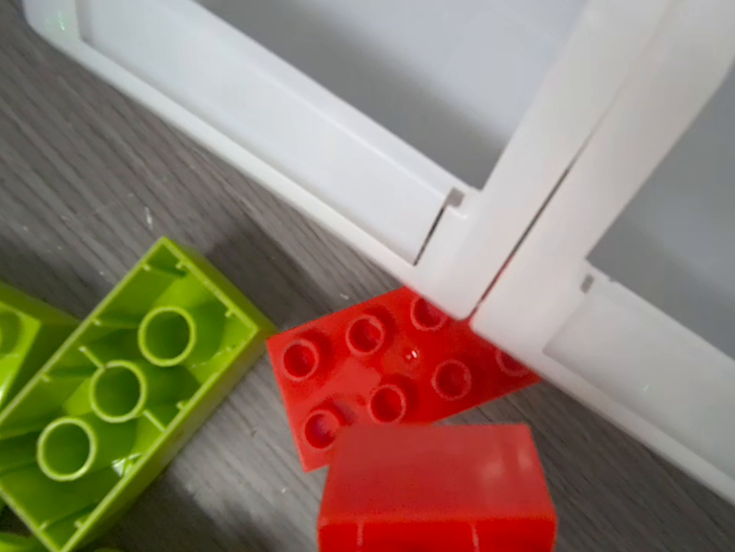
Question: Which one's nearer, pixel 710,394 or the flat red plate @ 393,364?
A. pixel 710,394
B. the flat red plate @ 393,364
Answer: A

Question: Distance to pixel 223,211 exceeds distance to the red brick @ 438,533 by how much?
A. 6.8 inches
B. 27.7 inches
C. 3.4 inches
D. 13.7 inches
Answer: C

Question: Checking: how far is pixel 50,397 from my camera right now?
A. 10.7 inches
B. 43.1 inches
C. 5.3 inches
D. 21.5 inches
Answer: C

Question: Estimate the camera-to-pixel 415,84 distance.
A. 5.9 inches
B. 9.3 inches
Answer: A

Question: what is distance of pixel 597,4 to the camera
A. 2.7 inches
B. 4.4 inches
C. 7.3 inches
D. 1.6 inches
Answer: A

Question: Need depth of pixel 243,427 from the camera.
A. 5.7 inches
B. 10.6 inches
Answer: A

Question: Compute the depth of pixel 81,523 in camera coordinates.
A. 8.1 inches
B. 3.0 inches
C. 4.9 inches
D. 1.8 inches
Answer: C

